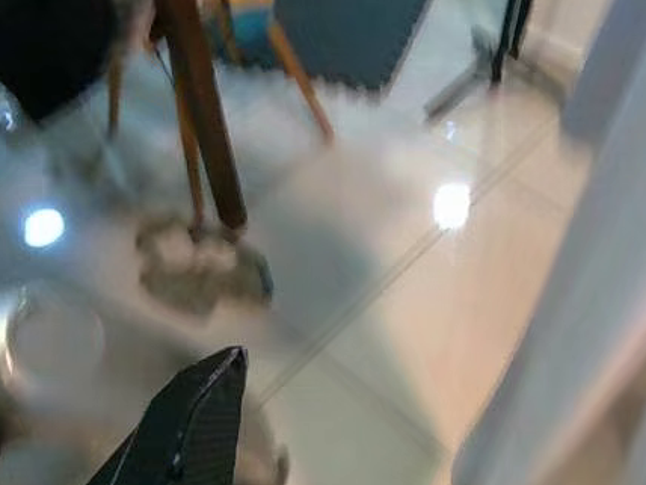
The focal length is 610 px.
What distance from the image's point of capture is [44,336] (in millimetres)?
344

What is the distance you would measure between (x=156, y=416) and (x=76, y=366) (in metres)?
0.29

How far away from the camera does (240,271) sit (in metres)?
1.11

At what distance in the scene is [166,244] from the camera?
1.17 metres

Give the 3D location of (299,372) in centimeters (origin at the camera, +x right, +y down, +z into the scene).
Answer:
(-3.8, 21.0, 98.1)

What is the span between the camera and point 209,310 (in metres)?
1.08

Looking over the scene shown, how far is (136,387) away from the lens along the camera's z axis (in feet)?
1.24

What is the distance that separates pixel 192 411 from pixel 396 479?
2.713 feet

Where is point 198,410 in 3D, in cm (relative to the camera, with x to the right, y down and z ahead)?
(-1.8, 2.5, 9.0)

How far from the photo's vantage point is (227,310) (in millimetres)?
1081

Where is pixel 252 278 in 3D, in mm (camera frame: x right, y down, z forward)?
(-124, 65, 1098)

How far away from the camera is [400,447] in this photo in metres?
0.88

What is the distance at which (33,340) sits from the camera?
0.34m

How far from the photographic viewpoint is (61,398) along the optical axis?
13.45 inches
